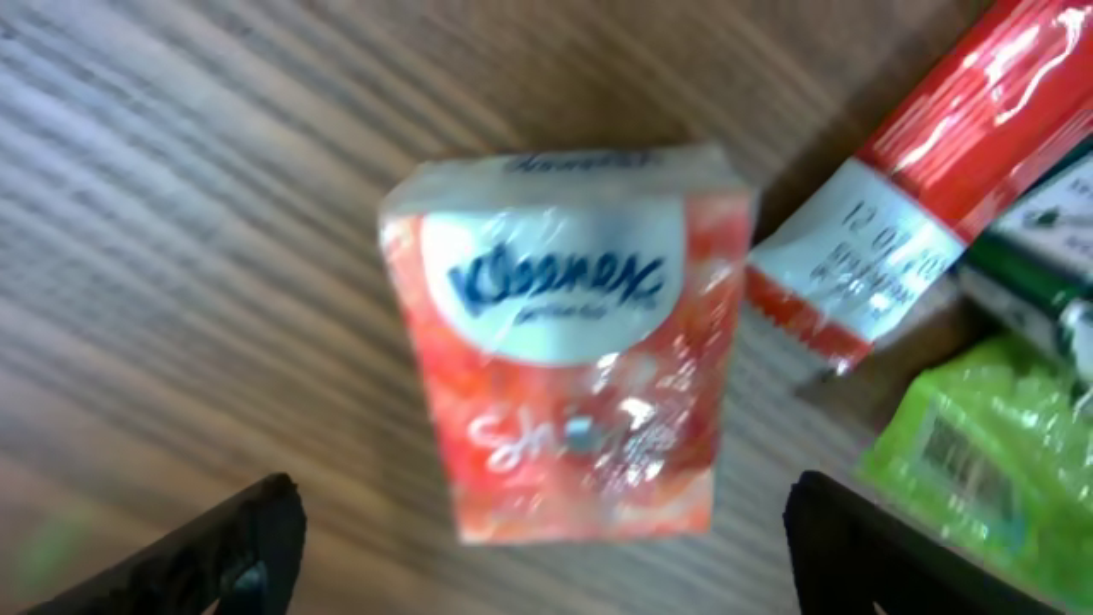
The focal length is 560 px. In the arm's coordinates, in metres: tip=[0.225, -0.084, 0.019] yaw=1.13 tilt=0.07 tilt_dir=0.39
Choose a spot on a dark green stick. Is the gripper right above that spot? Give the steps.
Dark green stick: at (1034, 275)
Where the gripper would land: (541, 483)
Gap right in the image ~ 0.082 m
Gap up in the image ~ 0.037 m
Image right, in the arm's axes = (cos(yaw), sin(yaw)) = (cos(1.13), sin(1.13)) = (0.427, 0.904)
Image up, in the arm's axes = (-sin(yaw), cos(yaw)) = (-0.904, 0.427)
Move = gap right * image right + gap up * image up = 0.082 * (0.427, 0.904) + 0.037 * (-0.904, 0.427) = (0.002, 0.090) m
Target = tip + move = (0.225, -0.084) + (0.002, 0.090) = (0.227, 0.006) m
Distance to move = sqrt(0.002**2 + 0.090**2) = 0.090 m
Lined up (within 0.02 m)? 0.090 >= 0.02, so no
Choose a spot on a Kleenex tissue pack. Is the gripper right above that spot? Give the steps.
Kleenex tissue pack: at (572, 344)
Where the gripper would land: (541, 483)
Gap right in the image ~ 0.005 m
Gap up in the image ~ 0.030 m
Image right, in the arm's axes = (cos(yaw), sin(yaw)) = (cos(1.13), sin(1.13)) = (0.427, 0.904)
Image up, in the arm's axes = (-sin(yaw), cos(yaw)) = (-0.904, 0.427)
Move = gap right * image right + gap up * image up = 0.005 * (0.427, 0.904) + 0.030 * (-0.904, 0.427) = (-0.025, 0.017) m
Target = tip + move = (0.225, -0.084) + (-0.025, 0.017) = (0.200, -0.067) m
Distance to move = sqrt((-0.025)**2 + 0.017**2) = 0.030 m
Lined up (within 0.02 m)? 0.030 >= 0.02, so no
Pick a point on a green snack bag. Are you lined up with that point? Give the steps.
Green snack bag: at (982, 446)
Where the gripper would land: (541, 483)
Gap right in the image ~ 0.097 m
Gap up in the image ~ -0.008 m (as if seen from straight overhead; perspective puts the point's pixel above the landing spot)
Image right, in the arm's axes = (cos(yaw), sin(yaw)) = (cos(1.13), sin(1.13)) = (0.427, 0.904)
Image up, in the arm's axes = (-sin(yaw), cos(yaw)) = (-0.904, 0.427)
Move = gap right * image right + gap up * image up = 0.097 * (0.427, 0.904) + (-0.008) * (-0.904, 0.427) = (0.049, 0.084) m
Target = tip + move = (0.225, -0.084) + (0.049, 0.084) = (0.274, 0.000) m
Distance to move = sqrt(0.049**2 + 0.084**2) = 0.097 m
Lined up (within 0.02 m)? 0.097 >= 0.02, so no
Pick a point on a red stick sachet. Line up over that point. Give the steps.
Red stick sachet: at (923, 171)
Where the gripper would land: (541, 483)
Gap right in the image ~ 0.063 m
Gap up in the image ~ 0.052 m
Image right, in the arm's axes = (cos(yaw), sin(yaw)) = (cos(1.13), sin(1.13)) = (0.427, 0.904)
Image up, in the arm's axes = (-sin(yaw), cos(yaw)) = (-0.904, 0.427)
Move = gap right * image right + gap up * image up = 0.063 * (0.427, 0.904) + 0.052 * (-0.904, 0.427) = (-0.020, 0.079) m
Target = tip + move = (0.225, -0.084) + (-0.020, 0.079) = (0.205, -0.005) m
Distance to move = sqrt((-0.020)**2 + 0.079**2) = 0.081 m
Lined up before moving (within 0.02 m)? 0.081 >= 0.02, so no
